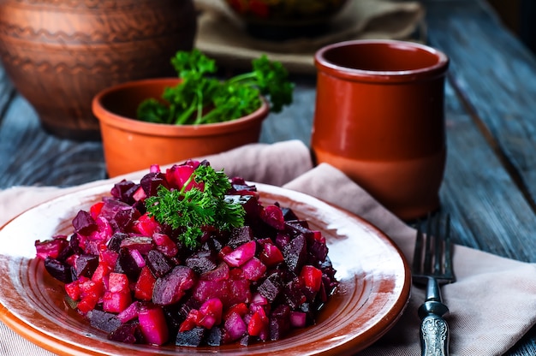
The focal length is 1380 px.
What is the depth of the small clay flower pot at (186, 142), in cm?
98.0
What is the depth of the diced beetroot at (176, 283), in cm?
78.1
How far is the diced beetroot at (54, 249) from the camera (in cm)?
82.9
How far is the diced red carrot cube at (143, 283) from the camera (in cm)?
78.9
